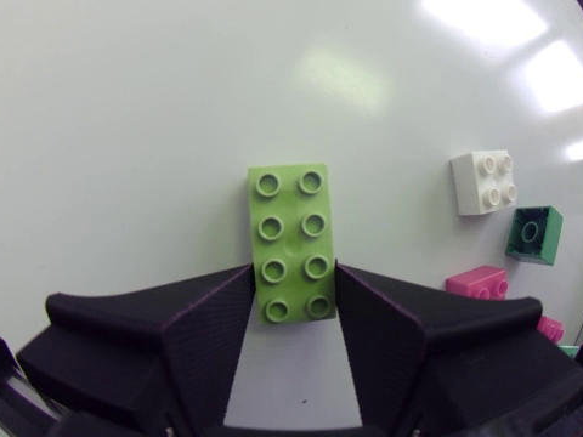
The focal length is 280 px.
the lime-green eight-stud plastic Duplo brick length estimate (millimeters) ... 61
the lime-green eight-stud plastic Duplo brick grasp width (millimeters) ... 30
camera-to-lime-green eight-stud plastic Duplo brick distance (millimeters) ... 104
